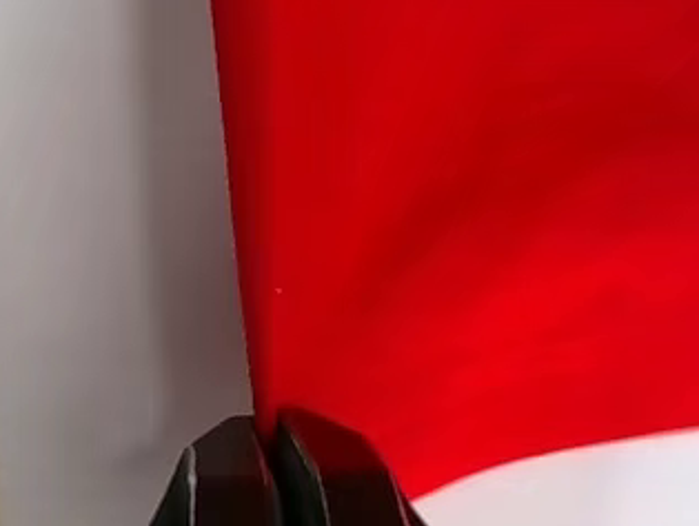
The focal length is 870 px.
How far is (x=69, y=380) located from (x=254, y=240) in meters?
0.03

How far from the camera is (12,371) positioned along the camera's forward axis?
11.4 cm

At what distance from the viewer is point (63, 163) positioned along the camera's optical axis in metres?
0.12

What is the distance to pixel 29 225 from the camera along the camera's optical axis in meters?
0.12

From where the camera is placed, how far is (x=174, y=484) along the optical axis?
0.08 meters

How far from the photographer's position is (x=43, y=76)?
0.13 m

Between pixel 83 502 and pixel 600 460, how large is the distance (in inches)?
2.98

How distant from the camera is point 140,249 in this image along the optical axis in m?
0.12

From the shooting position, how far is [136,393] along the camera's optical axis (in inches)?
4.48

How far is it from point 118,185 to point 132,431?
0.04m

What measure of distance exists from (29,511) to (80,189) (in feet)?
0.15

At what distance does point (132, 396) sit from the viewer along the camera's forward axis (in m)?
0.11

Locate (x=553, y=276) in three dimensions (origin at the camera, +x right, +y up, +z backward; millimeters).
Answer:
(27, -2, -120)

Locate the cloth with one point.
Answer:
[553, 107]

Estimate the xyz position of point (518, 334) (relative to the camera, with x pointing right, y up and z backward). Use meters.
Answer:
(0.022, -0.010, -0.119)
